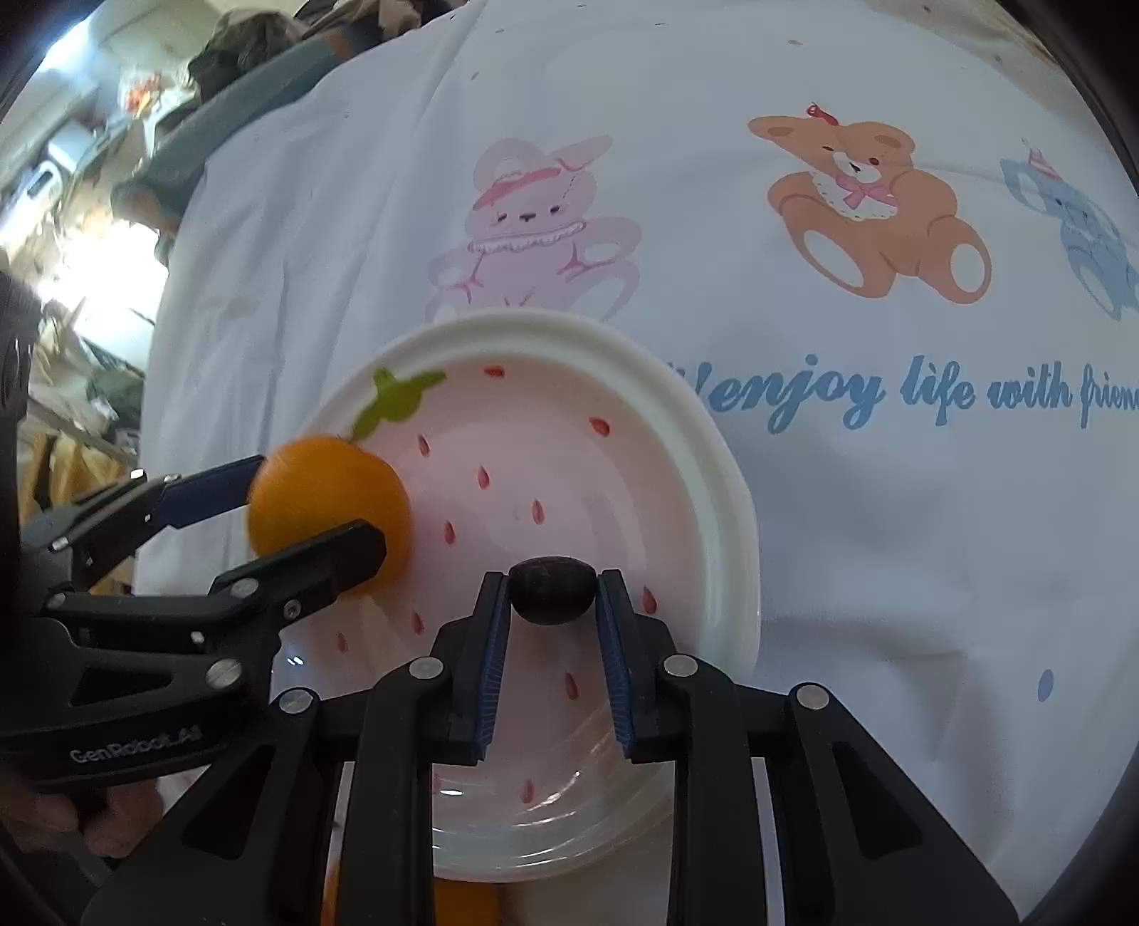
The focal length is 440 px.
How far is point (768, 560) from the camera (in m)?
0.108
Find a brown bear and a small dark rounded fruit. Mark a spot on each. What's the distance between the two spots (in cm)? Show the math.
Brown bear: pixel (876, 207), depth ≈ 11.8 cm
Small dark rounded fruit: pixel (552, 579), depth ≈ 11.3 cm
Difference across the image ≈ 19.2 cm
Depth difference = 11.8 − 11.3 = 0.5 cm
Straight-line distance = √(difference across the image² + depth difference²) = √(19.2² + 0.5²) = 19.2 cm
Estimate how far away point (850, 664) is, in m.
0.089
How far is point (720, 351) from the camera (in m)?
0.131
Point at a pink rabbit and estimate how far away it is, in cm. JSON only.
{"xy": [527, 214], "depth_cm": 19.4}
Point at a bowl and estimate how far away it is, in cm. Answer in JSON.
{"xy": [720, 456], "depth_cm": 10.7}
